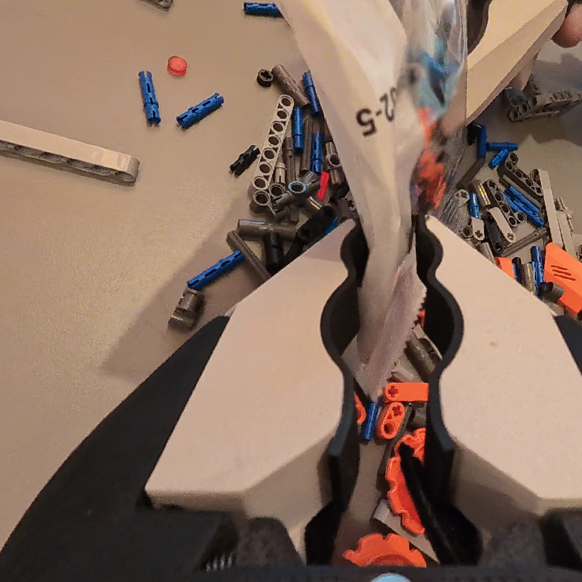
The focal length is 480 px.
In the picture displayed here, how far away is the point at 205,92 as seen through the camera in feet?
0.755

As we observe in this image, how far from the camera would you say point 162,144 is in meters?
0.216

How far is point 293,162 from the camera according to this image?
8.90 inches

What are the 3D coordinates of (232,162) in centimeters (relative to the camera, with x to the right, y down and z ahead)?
(-2.3, -5.8, 22.3)

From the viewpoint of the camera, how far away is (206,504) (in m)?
0.068

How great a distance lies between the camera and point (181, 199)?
0.693 ft

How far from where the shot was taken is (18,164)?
19.9cm

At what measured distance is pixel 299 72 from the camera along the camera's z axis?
0.822ft

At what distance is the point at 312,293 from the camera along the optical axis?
3.98 inches

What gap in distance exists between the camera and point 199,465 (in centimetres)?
7.2
